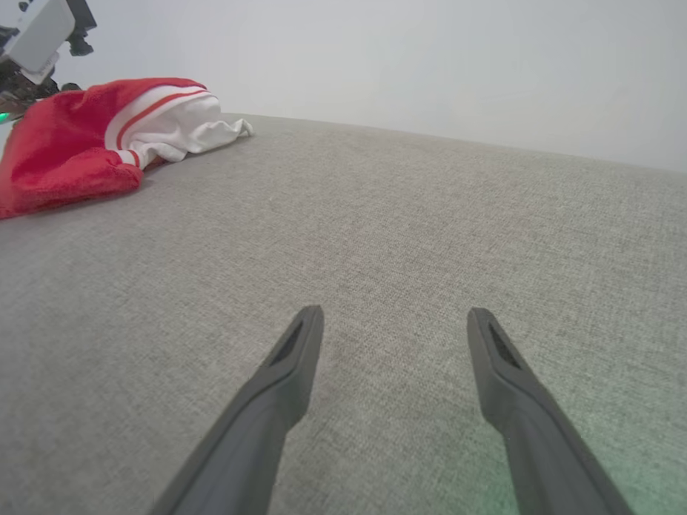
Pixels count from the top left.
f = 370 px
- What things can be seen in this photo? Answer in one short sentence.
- A red and white cloth, part of a white and black device, two dark gripper fingers, a grey fabric-like surface and a pale wall are in view.
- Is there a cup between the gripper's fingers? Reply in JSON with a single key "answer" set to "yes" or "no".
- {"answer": "no"}
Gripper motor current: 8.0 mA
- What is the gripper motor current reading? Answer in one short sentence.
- The gripper motor current is 8.0 mA.
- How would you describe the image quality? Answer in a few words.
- Slightly soft, with even lighting.
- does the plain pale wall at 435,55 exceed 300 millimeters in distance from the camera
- Yes
